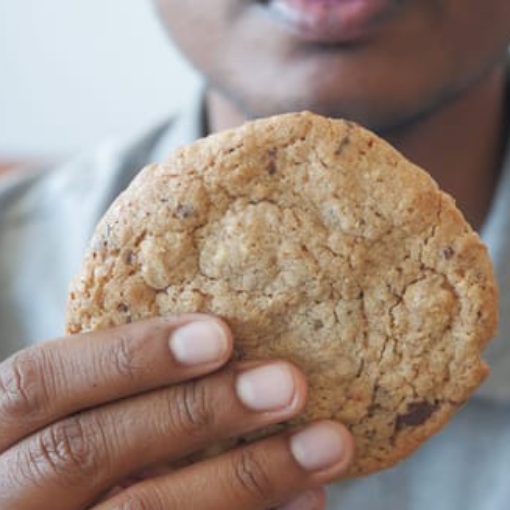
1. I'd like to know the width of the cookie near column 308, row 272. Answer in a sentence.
The cookie near column 308, row 272 is roughly 85 millimetres across.
